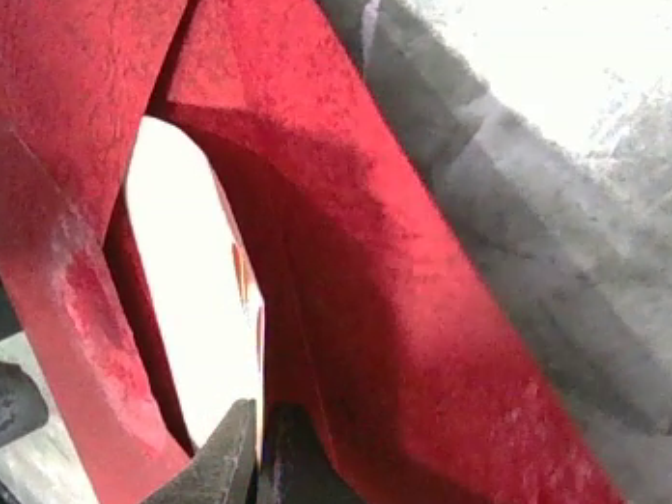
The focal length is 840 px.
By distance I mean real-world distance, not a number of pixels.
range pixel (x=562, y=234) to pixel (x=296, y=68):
0.039 m.
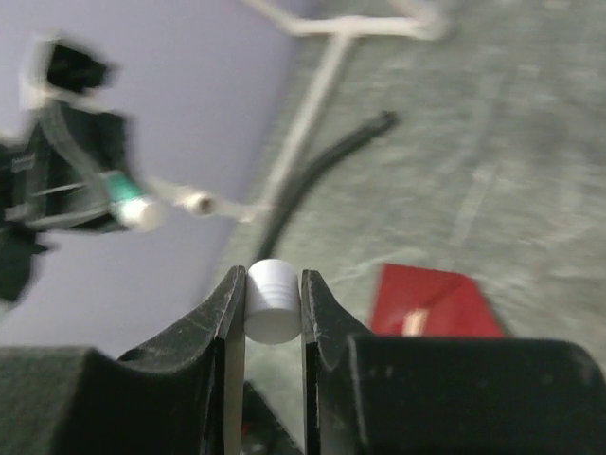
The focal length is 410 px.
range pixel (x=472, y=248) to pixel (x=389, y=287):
0.114 m.
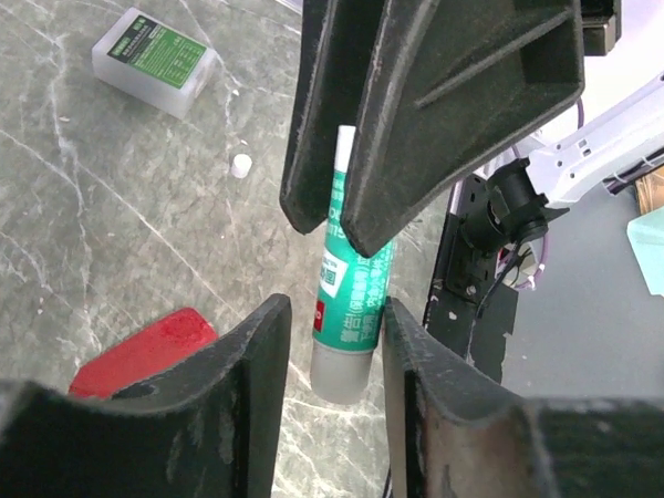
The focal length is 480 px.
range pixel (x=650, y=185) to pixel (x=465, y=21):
0.936 m.
